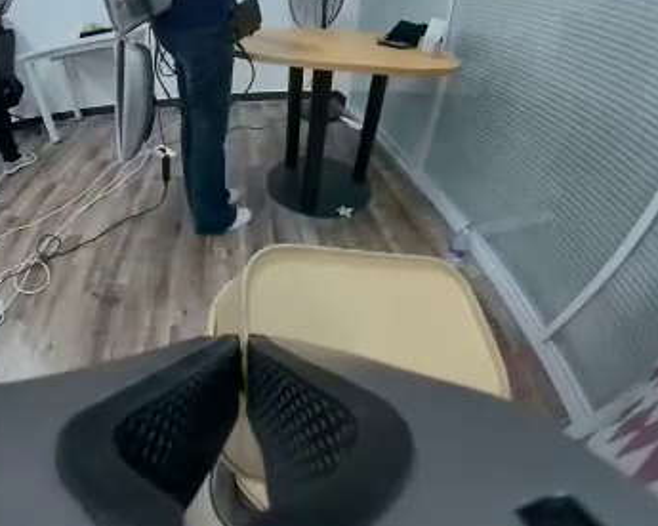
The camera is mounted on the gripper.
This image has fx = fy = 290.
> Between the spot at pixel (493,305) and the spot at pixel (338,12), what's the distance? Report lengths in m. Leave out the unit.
2.117
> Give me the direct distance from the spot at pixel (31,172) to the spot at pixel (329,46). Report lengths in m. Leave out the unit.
2.025
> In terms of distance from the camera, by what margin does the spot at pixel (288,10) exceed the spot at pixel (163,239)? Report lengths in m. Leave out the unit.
0.539
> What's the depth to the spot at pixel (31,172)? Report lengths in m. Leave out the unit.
1.185
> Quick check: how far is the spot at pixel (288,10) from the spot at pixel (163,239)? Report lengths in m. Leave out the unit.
1.933
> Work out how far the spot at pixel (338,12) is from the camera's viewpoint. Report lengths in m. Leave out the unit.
1.660
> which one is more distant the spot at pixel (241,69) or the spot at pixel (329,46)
spot at pixel (241,69)
